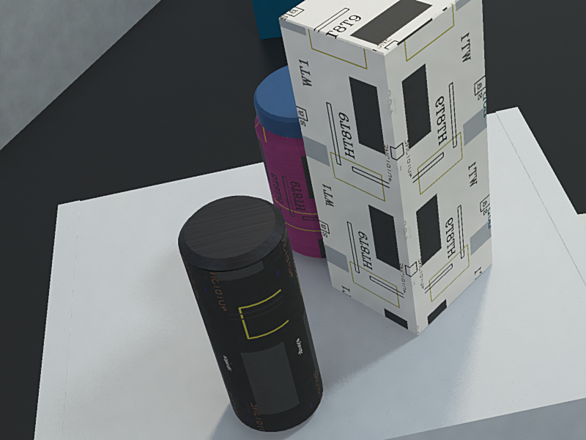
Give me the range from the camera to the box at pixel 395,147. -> around 46.6 cm
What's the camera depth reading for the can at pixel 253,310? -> around 45.6 cm
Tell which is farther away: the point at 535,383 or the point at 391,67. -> the point at 535,383
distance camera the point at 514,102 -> around 308.0 cm
